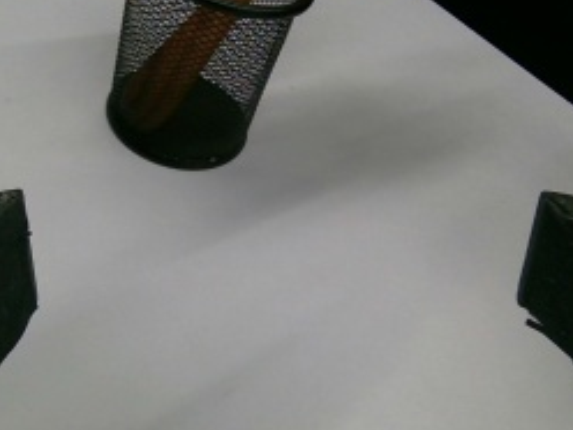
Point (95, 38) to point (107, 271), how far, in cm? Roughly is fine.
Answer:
18 centimetres
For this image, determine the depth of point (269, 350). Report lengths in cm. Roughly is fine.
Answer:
22 centimetres
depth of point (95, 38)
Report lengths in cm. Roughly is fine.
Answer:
32 centimetres
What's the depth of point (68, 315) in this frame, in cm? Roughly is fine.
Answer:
20 centimetres
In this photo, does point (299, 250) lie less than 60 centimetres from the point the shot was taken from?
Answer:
yes
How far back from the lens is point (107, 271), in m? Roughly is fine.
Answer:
0.21 metres
